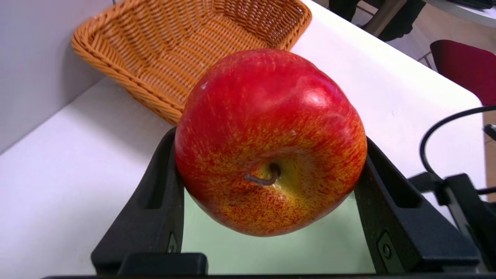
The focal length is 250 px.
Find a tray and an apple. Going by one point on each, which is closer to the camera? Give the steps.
Tray: at (154, 42), depth: about 35.5 cm
Apple: at (271, 140), depth: about 7.9 cm
Comparison: 7.9 < 35.5
Closer to the camera: apple
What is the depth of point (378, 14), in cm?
105.1
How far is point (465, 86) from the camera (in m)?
1.076
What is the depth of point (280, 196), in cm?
9.8
